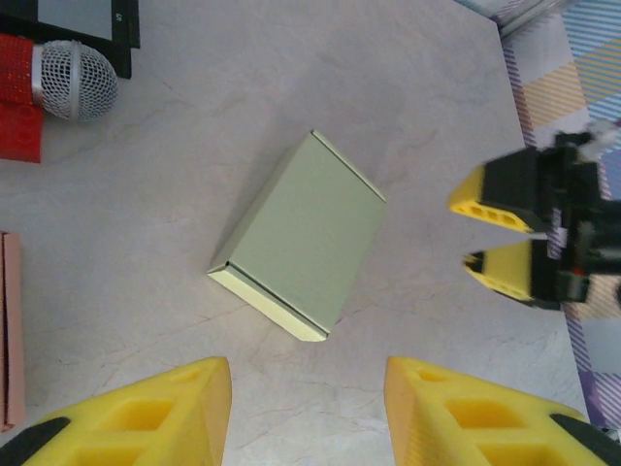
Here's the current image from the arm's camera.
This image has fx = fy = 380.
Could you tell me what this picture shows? A pale green box lies on a light marbled surface between yellow gripper fingers, with a red microphone, a second black-and-yellow gripper and some checked cloth around the edges.
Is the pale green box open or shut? Shut
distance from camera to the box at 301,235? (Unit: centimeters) 30.5 cm
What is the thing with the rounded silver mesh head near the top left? It's a microphone with a red body.
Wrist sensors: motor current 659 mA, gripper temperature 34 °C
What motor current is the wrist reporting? The motor current is 659 mA.
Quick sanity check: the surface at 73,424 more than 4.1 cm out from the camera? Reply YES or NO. YES
